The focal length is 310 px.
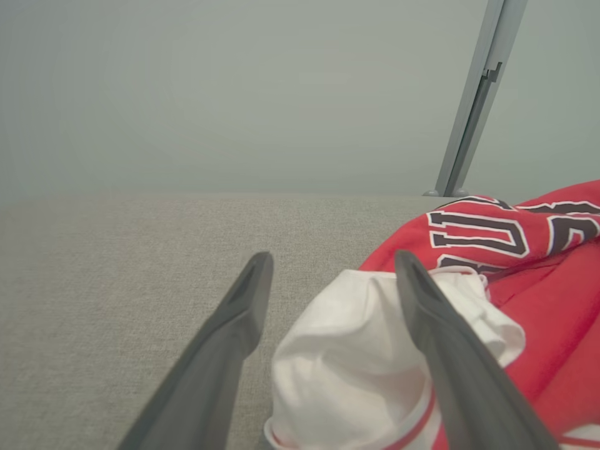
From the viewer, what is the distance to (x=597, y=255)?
0.559 feet

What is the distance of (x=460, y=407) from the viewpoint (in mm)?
55

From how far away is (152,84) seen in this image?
1.802ft

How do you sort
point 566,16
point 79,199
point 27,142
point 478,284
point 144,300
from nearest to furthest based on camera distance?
1. point 478,284
2. point 144,300
3. point 79,199
4. point 566,16
5. point 27,142

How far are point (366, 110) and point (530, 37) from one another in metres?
0.32

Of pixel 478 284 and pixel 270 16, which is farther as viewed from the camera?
pixel 270 16

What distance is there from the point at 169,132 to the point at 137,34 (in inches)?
6.12

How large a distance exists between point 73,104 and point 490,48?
2.426 feet

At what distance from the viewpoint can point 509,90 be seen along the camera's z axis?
21.89 inches

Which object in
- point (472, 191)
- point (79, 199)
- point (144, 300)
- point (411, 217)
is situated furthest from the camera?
point (472, 191)

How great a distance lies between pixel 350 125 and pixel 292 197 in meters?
0.30

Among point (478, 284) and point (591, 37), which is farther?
point (591, 37)

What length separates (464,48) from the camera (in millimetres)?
515

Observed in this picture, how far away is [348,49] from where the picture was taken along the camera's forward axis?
520mm

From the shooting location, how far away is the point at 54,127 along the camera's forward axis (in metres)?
0.58

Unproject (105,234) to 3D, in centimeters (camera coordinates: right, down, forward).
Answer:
(-16.6, 0.9, 28.1)

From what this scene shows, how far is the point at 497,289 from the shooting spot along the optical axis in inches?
6.42

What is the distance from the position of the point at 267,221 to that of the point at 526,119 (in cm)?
61.2

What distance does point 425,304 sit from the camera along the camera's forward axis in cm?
7.6

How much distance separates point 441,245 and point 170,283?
0.18 meters

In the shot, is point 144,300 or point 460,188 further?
point 460,188

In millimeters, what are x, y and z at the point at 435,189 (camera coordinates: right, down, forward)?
(308, -81, 668)

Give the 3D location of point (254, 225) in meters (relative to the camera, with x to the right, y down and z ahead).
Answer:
(-0.041, 0.001, 0.292)
